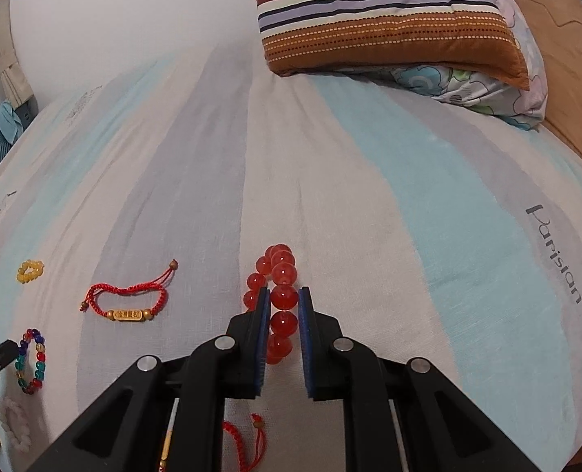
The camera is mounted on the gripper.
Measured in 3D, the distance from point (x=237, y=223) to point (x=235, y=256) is 36 mm.
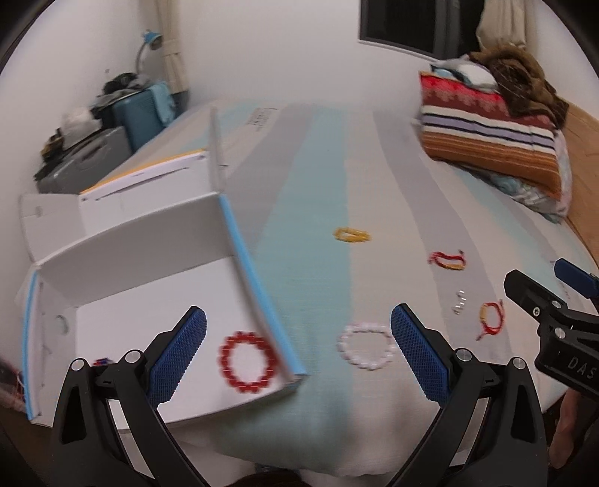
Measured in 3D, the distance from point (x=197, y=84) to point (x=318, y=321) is 1405 mm.
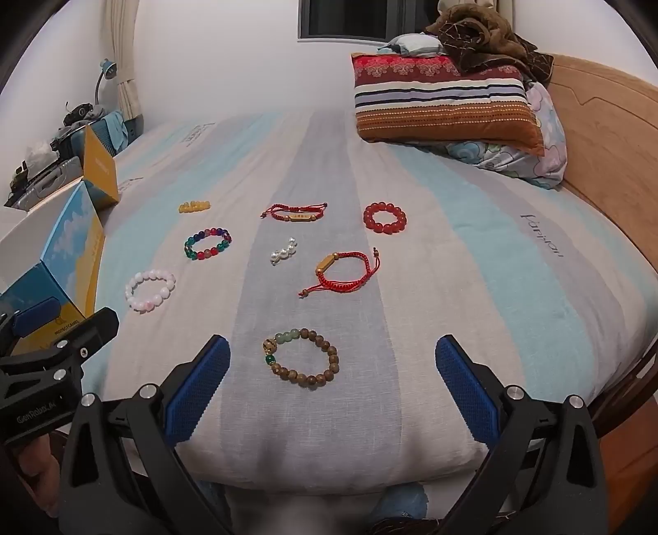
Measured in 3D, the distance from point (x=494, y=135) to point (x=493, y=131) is 14 mm.
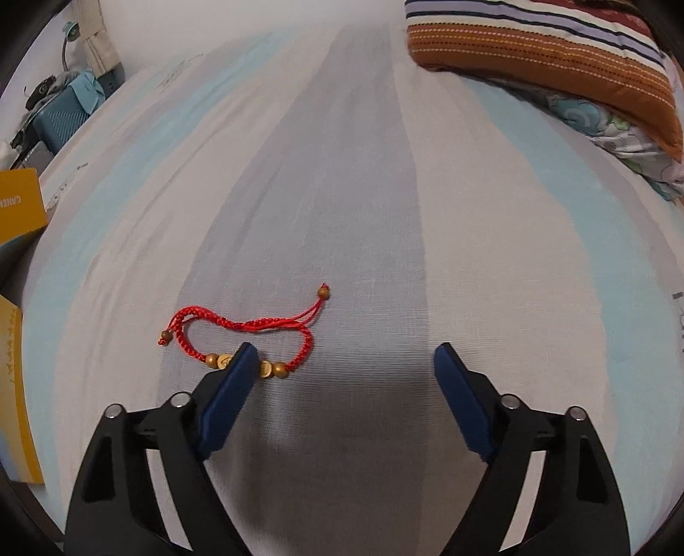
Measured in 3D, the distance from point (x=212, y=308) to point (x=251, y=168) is 136 mm.
